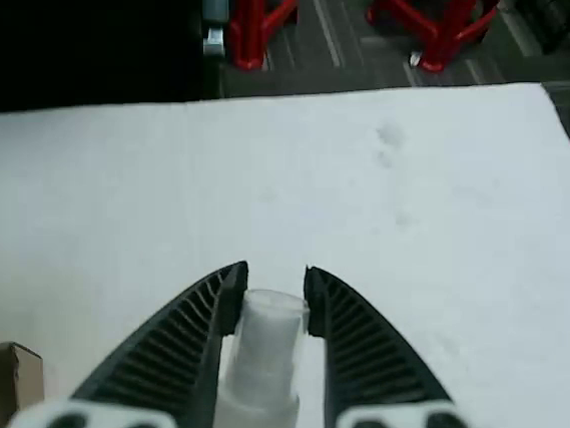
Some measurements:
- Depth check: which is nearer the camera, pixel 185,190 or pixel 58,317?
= pixel 58,317
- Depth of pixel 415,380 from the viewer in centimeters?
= 9.0
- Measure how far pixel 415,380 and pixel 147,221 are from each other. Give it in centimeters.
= 31.0
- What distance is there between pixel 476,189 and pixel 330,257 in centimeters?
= 16.0
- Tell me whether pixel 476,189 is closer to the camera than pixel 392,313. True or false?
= False.
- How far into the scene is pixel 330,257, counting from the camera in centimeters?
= 37.1
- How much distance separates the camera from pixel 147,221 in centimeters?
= 36.7
